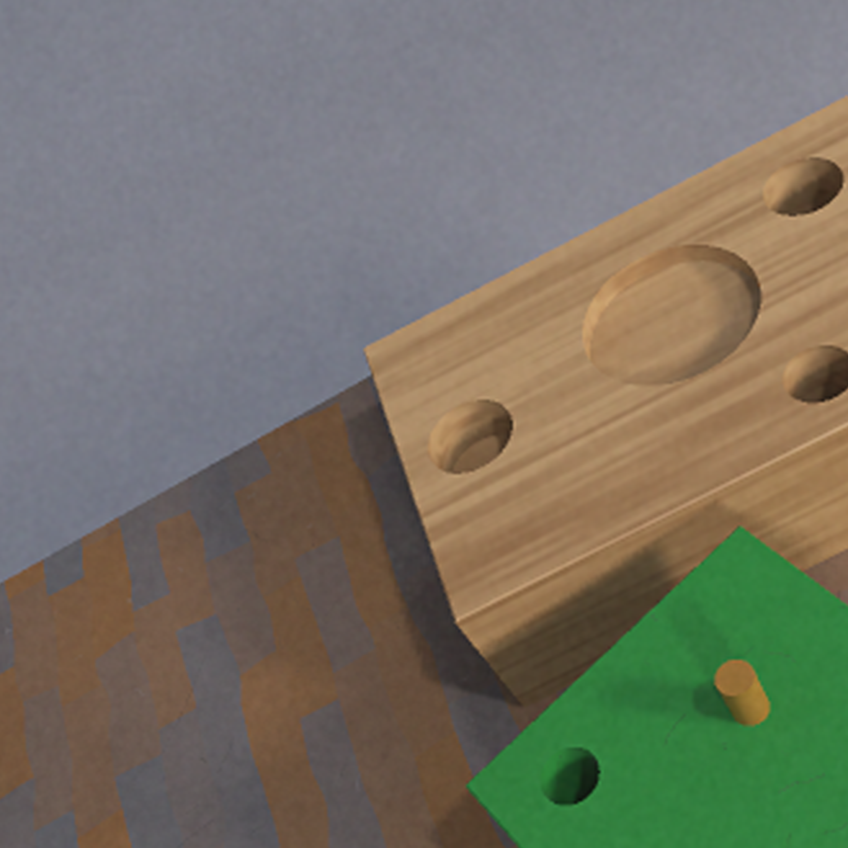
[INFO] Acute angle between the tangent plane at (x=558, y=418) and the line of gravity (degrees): 90 degrees
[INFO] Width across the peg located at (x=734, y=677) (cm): 0.7 cm
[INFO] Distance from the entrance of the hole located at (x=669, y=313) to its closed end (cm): 0.6 cm
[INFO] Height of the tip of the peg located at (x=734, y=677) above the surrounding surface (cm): 1.2 cm
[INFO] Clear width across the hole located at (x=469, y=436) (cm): 2.1 cm
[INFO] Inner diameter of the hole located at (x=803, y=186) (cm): 1.9 cm
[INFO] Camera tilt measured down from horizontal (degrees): 43 degrees
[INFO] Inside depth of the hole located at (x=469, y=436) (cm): 1.4 cm
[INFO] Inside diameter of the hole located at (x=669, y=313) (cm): 4.2 cm
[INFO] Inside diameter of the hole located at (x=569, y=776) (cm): 1.2 cm
